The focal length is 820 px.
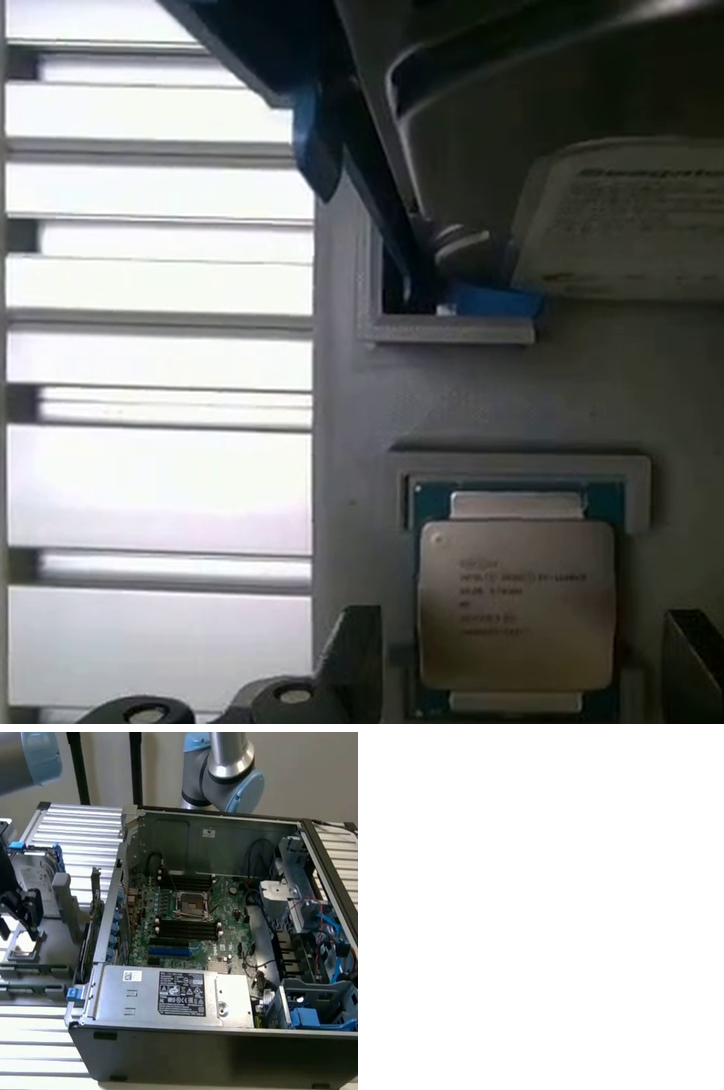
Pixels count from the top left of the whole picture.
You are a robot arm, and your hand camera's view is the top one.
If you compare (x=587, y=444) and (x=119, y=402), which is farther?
(x=119, y=402)

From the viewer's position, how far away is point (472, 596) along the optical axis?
0.565 feet

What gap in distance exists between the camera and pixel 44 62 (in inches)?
8.13

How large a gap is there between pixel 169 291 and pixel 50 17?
0.070 metres

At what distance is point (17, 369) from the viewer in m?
0.207

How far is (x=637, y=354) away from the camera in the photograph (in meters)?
0.180

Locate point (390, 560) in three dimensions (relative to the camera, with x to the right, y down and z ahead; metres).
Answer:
(0.007, 0.046, 0.187)

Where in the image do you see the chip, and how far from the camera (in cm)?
(519, 605), 17.1 cm

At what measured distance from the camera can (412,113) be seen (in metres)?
0.060

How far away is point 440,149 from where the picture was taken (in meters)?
0.068

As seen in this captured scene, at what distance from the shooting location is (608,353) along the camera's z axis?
0.181 meters

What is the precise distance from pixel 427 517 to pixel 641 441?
0.169 feet

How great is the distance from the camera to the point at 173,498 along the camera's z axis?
20.3cm

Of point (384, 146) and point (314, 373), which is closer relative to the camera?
point (384, 146)

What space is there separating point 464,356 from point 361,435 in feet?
0.098

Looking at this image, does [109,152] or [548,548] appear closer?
[548,548]

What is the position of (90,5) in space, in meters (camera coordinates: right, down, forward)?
(-0.063, -0.084, 0.203)

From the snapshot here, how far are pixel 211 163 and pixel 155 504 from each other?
8.3 centimetres
